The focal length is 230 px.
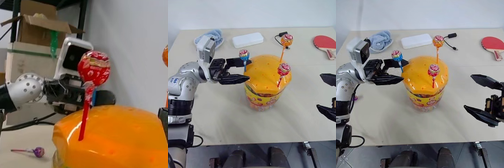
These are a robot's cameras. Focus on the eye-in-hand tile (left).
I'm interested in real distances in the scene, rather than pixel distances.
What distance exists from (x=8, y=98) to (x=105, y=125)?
9.73 inches

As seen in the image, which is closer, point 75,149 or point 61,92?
point 75,149

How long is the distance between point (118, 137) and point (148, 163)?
33 mm

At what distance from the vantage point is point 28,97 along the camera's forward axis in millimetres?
404

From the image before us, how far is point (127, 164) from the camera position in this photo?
0.172 metres

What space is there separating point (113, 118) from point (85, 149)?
1.96 inches

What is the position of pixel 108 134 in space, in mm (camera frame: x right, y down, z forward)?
(21, 44, 194)

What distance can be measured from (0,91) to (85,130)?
25.4 centimetres

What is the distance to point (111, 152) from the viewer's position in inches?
7.03

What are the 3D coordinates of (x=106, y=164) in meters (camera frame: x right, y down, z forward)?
(0.018, 0.065, 0.176)

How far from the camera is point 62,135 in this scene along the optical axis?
21.0 cm

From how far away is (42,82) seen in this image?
407mm

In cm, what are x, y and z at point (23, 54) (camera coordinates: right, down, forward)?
(-30.2, -14.9, 112.2)

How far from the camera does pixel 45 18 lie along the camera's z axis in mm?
1109

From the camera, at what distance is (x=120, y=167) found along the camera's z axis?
17.2cm

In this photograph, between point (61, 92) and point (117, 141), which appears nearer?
point (117, 141)

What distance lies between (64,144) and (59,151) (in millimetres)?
19

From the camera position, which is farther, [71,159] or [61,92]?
[61,92]

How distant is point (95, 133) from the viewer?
0.195 m

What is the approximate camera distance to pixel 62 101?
315mm

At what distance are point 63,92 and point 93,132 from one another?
5.00 inches
